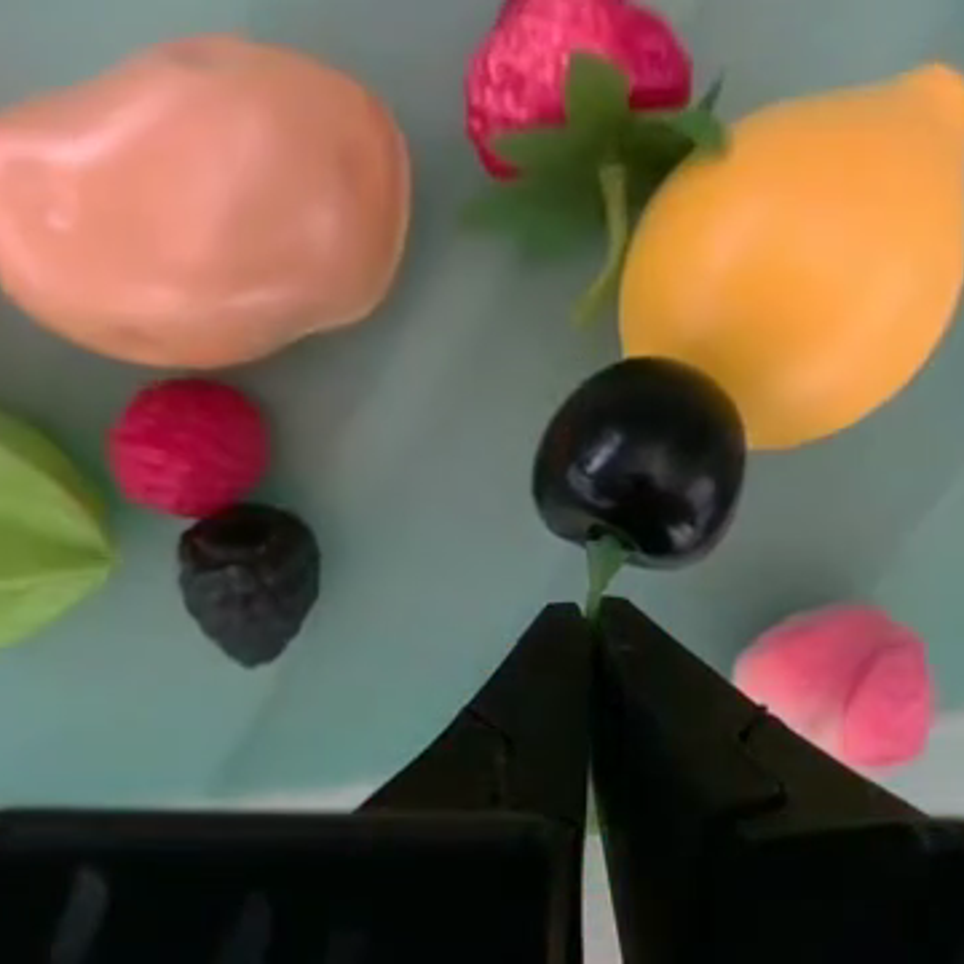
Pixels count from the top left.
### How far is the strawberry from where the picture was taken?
10.7 cm.

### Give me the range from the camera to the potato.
10.7 cm.

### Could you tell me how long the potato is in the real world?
5.6 cm.

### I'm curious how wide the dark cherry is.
2.3 cm.

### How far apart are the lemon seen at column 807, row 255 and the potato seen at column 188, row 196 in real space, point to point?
7.6 cm.

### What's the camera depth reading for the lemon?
10.5 cm.

